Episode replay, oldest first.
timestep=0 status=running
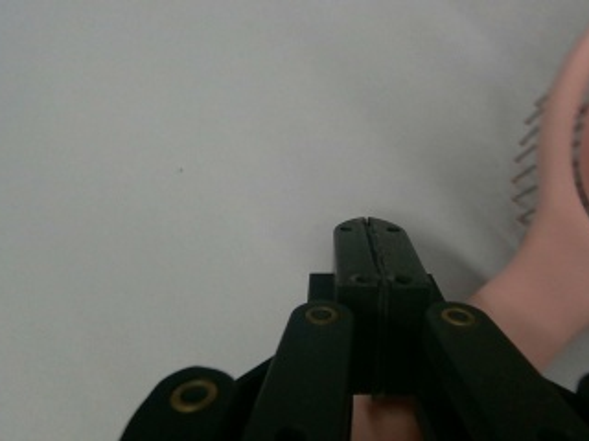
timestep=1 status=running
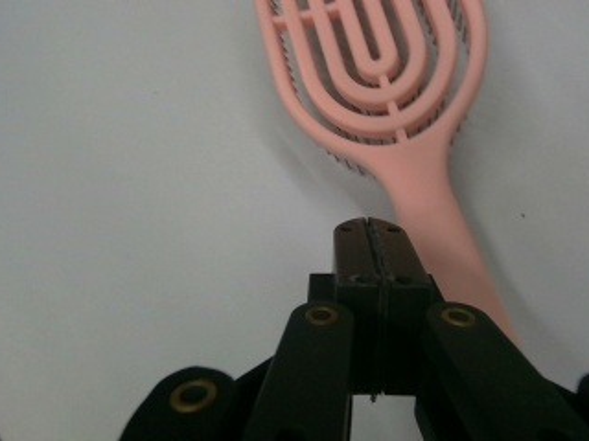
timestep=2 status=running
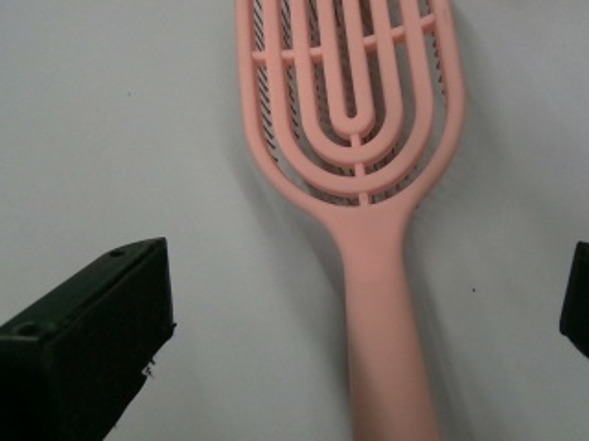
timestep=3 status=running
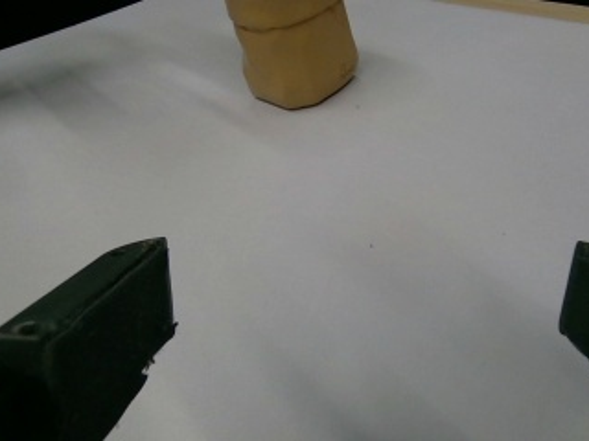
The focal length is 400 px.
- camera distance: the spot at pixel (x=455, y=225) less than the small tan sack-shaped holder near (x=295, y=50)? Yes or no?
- yes
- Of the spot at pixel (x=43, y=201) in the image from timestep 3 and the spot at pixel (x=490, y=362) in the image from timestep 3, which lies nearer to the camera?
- Out of the spot at pixel (x=43, y=201) in the image from timestep 3 and the spot at pixel (x=490, y=362) in the image from timestep 3, closest to the camera is the spot at pixel (x=490, y=362) in the image from timestep 3.
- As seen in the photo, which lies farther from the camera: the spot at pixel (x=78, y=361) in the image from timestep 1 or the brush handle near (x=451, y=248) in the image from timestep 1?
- Between the spot at pixel (x=78, y=361) in the image from timestep 1 and the brush handle near (x=451, y=248) in the image from timestep 1, the more distant from the lens is the spot at pixel (x=78, y=361) in the image from timestep 1.
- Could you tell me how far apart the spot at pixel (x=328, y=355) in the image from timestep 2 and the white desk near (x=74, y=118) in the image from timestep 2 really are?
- A string stretched from the spot at pixel (x=328, y=355) in the image from timestep 2 to the white desk near (x=74, y=118) in the image from timestep 2 would measure 14.9 centimetres.
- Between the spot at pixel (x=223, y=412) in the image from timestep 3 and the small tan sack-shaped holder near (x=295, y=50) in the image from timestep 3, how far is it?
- The Euclidean distance from the small tan sack-shaped holder near (x=295, y=50) in the image from timestep 3 to the spot at pixel (x=223, y=412) in the image from timestep 3 measures 21.0 centimetres.
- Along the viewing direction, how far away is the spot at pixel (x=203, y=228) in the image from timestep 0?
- The distance between the lens and the spot at pixel (x=203, y=228) in the image from timestep 0 is 13.2 centimetres.
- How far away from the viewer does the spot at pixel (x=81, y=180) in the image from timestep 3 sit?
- The scene depth at the spot at pixel (x=81, y=180) in the image from timestep 3 is 27.4 centimetres.
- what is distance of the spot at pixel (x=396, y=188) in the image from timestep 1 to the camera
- Looking through the camera, the spot at pixel (x=396, y=188) in the image from timestep 1 is about 12.9 centimetres away.
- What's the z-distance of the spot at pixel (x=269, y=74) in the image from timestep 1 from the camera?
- Seen from the camera, the spot at pixel (x=269, y=74) in the image from timestep 1 lies at a depth of 17.7 centimetres.
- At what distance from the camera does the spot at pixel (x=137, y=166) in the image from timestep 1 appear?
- The spot at pixel (x=137, y=166) in the image from timestep 1 sits 18.0 centimetres from the camera.
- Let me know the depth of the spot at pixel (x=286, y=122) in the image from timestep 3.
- The distance between the camera and the spot at pixel (x=286, y=122) in the image from timestep 3 comes out to 27.6 centimetres.
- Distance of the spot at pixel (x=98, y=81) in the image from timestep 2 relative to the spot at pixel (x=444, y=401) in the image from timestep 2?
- In the real scene, the spot at pixel (x=444, y=401) in the image from timestep 2 and the spot at pixel (x=98, y=81) in the image from timestep 2 are separated by 19.6 centimetres, point to point.
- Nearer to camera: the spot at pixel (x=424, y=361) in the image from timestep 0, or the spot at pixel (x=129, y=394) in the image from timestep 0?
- In the comparison between the spot at pixel (x=424, y=361) in the image from timestep 0 and the spot at pixel (x=129, y=394) in the image from timestep 0, the closer to the camera is the spot at pixel (x=424, y=361) in the image from timestep 0.
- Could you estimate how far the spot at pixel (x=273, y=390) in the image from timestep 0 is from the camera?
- The distance between the camera and the spot at pixel (x=273, y=390) in the image from timestep 0 comes out to 5.2 centimetres.
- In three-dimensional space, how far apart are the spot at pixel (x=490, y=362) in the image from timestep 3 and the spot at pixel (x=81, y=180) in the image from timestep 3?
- The estimated distance from the spot at pixel (x=81, y=180) in the image from timestep 3 to the spot at pixel (x=490, y=362) in the image from timestep 3 is 26.2 centimetres.
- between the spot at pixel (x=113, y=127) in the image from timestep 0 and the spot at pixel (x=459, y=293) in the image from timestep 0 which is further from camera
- For the spot at pixel (x=113, y=127) in the image from timestep 0 versus the spot at pixel (x=459, y=293) in the image from timestep 0, the deeper object is the spot at pixel (x=113, y=127) in the image from timestep 0.
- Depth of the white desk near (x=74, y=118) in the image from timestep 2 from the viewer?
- Measured from the camera, the white desk near (x=74, y=118) in the image from timestep 2 is 18.3 centimetres away.
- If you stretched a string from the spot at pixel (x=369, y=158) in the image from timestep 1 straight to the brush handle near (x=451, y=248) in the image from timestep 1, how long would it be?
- In the real scene, the spot at pixel (x=369, y=158) in the image from timestep 1 and the brush handle near (x=451, y=248) in the image from timestep 1 are separated by 4.2 centimetres, point to point.
